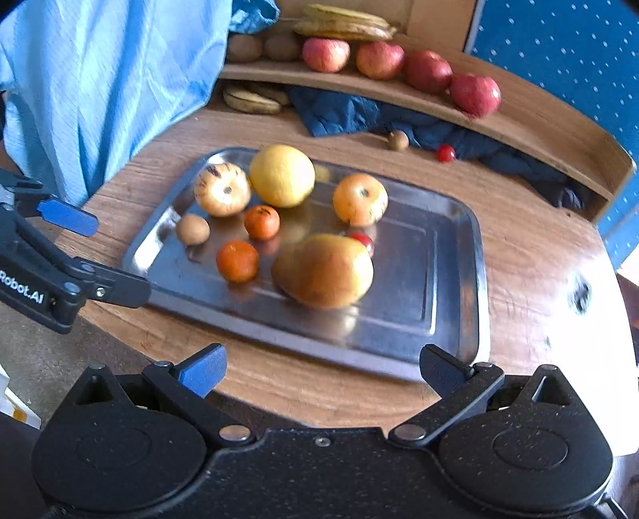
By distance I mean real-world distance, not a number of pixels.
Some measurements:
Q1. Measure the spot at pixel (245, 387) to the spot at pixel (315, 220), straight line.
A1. Around 0.16 m.

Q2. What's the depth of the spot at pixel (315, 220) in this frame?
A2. Around 0.28 m.

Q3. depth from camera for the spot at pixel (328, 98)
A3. Around 0.35 m.

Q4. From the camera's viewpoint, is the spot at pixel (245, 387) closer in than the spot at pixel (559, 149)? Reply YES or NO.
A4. YES.

